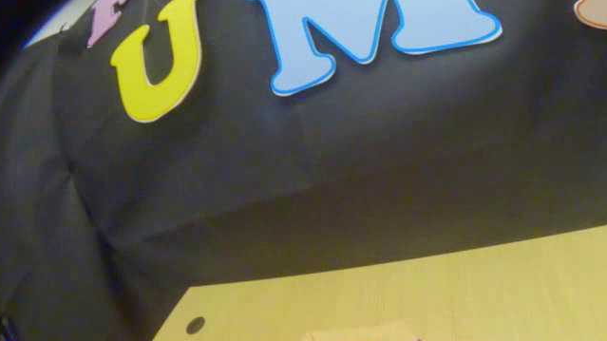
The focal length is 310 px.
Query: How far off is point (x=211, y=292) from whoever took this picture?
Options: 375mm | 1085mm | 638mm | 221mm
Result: 638mm
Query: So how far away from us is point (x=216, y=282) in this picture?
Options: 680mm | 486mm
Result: 680mm
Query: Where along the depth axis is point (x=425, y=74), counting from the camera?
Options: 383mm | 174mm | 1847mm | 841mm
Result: 383mm
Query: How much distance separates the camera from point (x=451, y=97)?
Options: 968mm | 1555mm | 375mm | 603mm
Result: 375mm
